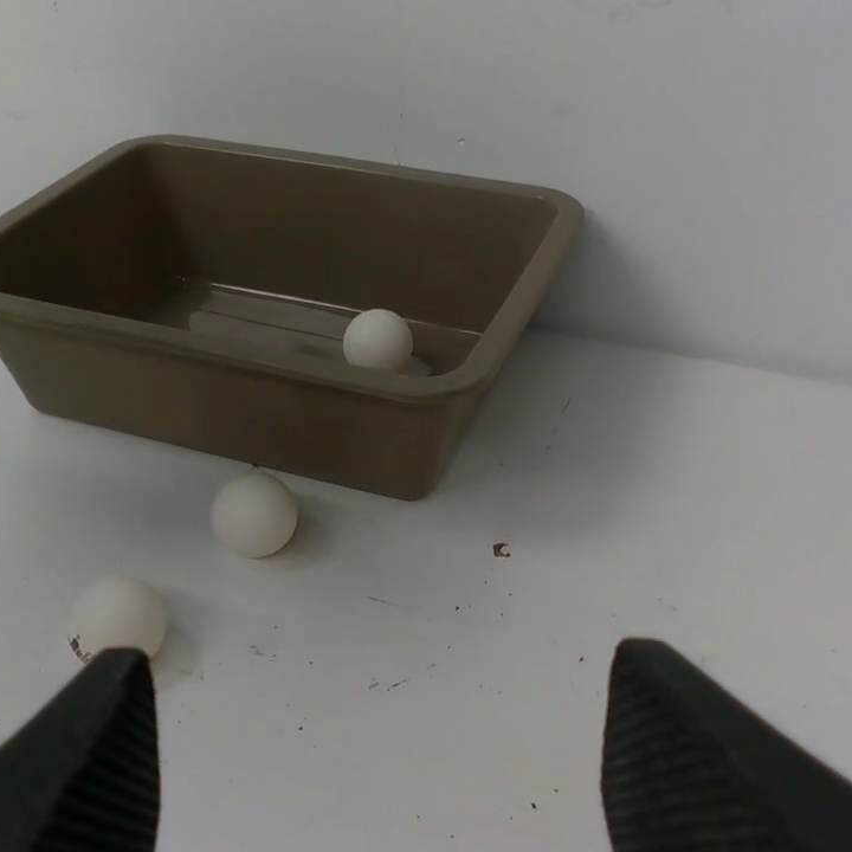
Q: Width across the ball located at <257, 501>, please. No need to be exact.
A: approx. 4cm
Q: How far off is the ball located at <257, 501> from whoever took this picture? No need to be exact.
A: approx. 50cm
